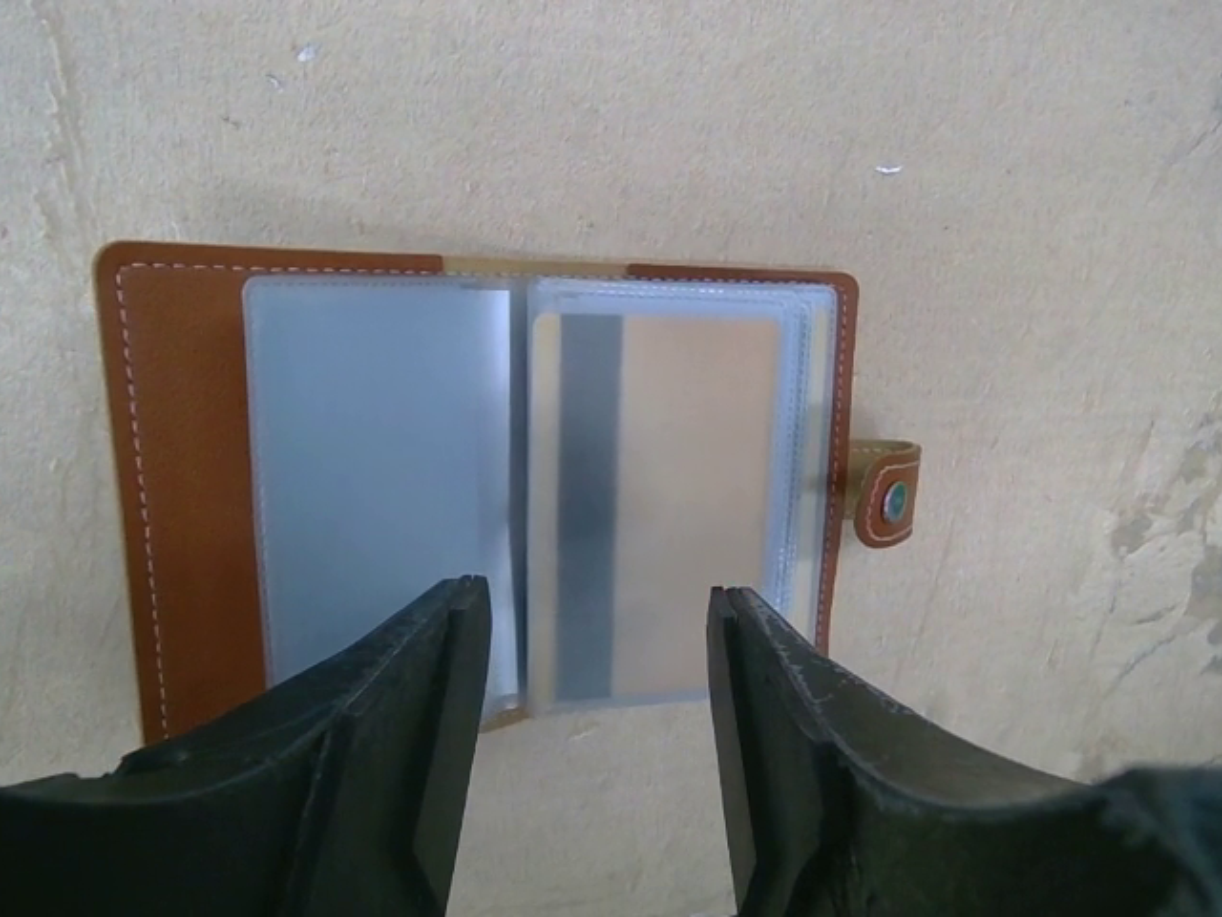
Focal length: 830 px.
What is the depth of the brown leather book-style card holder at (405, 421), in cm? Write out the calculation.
Physical span ≈ 16.7 cm
Edge pixels: (121, 492), (917, 460)
Span in the image = sqrt((917 - 121)^2 + (492 - 460)^2) = 797 px
Depth = focal length * physical span / span in the image = 830 * 16.7 / 797 = 17.4 cm
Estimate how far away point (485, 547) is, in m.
0.178
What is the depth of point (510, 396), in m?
0.174
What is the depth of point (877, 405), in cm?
21.4
